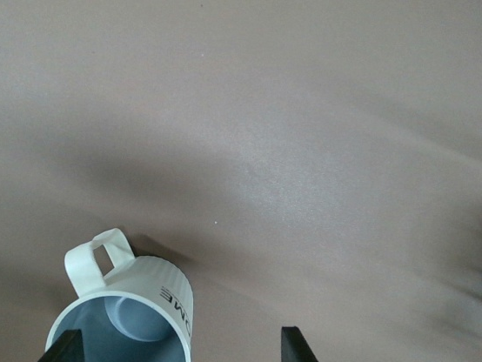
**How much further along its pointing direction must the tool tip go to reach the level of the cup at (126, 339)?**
10 centimeters

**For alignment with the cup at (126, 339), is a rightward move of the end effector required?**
no

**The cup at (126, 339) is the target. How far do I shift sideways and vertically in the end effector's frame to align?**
5 centimeters left, then 5 centimeters down

